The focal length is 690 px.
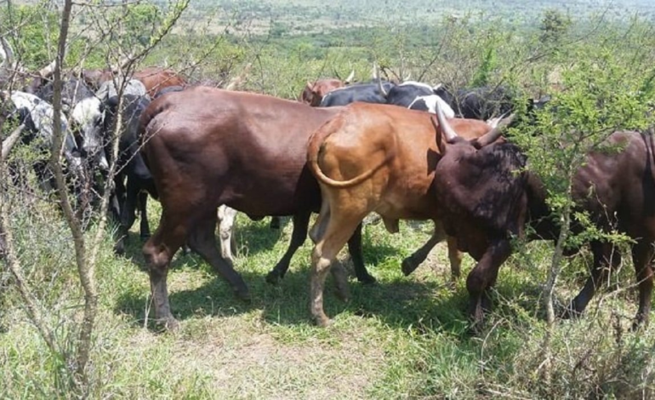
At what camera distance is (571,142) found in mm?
3396

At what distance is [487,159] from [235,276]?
77.5 inches

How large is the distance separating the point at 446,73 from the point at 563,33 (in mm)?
2738

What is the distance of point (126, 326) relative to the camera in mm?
4445

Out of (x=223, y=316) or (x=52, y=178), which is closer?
(x=223, y=316)

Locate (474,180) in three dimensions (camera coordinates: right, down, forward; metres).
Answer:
(0.93, -0.12, 4.37)

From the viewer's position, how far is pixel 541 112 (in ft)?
11.3

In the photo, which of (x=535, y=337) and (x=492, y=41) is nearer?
(x=535, y=337)

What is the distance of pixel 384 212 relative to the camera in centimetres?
483

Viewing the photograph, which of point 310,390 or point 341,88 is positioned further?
point 341,88

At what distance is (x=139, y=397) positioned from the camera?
3.35 m

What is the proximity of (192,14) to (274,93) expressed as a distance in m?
6.26

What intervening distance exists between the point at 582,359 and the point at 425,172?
5.52 ft

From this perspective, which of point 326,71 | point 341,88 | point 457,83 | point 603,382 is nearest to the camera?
point 603,382

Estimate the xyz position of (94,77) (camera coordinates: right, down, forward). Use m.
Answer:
(-3.02, -1.59, 8.95)

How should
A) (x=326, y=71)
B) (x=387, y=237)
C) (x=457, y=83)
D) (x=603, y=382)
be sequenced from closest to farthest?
(x=603, y=382)
(x=387, y=237)
(x=457, y=83)
(x=326, y=71)

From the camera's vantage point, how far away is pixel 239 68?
13.2 meters

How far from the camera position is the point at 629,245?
4.40 m

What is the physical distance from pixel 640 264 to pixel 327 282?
227 centimetres

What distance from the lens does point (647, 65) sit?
22.2 ft

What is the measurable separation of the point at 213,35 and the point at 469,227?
9.30 metres

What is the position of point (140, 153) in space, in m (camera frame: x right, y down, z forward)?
(-1.43, -0.35, 5.28)

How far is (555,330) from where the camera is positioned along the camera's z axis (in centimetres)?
367
